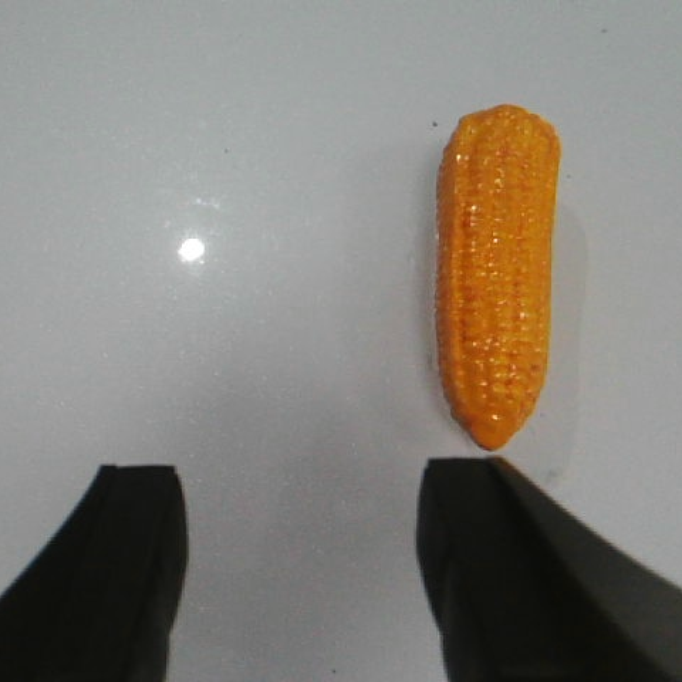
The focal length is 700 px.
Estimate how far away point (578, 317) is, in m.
0.286
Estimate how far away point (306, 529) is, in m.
0.268
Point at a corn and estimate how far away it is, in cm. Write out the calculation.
Pixel: (499, 164)
Endpoints: (482, 446), (502, 106)
Apparent span = sqrt((502 - 482)^2 + (446 - 106)^2) = 341 px
Real span: about 13.5 cm
Depth = focal length * real span / apparent span = 700 * 13.5 / 341 = 27.7 cm
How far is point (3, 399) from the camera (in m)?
0.305
